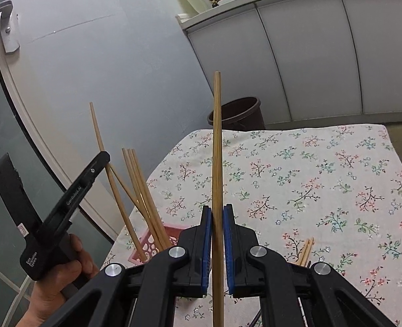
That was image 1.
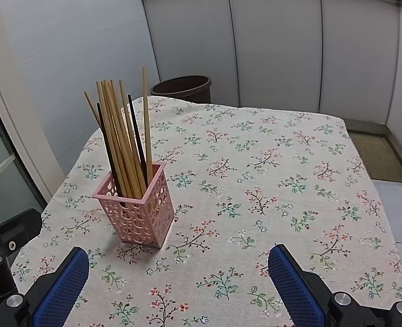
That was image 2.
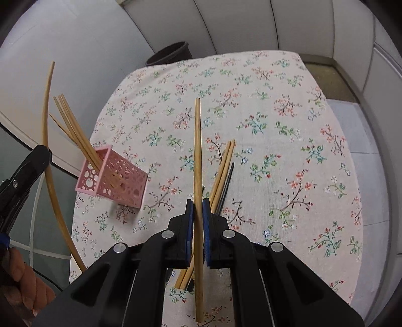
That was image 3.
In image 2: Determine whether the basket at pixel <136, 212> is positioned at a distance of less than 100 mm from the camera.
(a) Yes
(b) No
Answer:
b
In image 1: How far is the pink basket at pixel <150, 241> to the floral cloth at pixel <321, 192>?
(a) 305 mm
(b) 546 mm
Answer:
a
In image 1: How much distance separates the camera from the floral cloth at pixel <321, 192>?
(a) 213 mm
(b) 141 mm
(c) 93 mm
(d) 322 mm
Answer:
d
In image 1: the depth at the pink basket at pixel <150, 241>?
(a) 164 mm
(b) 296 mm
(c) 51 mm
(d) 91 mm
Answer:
b
